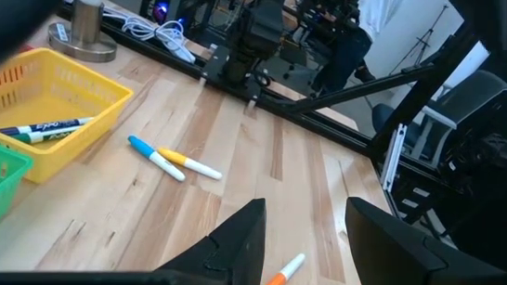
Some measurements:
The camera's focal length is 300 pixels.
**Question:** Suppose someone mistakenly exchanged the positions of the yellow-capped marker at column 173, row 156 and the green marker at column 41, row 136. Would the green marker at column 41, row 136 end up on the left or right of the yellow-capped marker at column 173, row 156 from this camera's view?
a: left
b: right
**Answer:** b

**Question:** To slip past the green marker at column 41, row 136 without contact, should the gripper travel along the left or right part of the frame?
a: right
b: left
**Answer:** a

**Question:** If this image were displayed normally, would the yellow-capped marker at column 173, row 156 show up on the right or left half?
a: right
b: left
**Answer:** b

